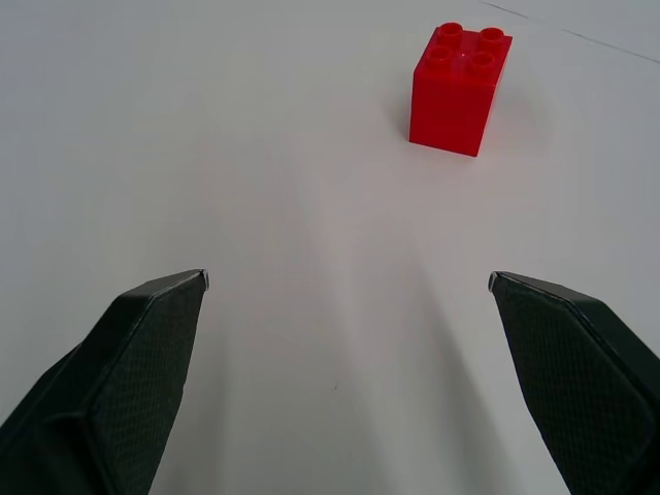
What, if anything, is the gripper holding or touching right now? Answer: Nothing; its fingers are open and empty.
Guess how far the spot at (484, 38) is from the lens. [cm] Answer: 16
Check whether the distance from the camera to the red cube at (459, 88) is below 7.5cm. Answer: No
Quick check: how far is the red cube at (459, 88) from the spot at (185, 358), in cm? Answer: 14
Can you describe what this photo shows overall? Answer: A red toy building brick with round studs on top sits on a plain, pale, slightly shiny surface. Two dark, textured gripper fingers reach in from the lower left and lower right corners. A thin dark line crosses the surface at the upper right.
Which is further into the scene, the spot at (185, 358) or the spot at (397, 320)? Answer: spot at (397, 320)
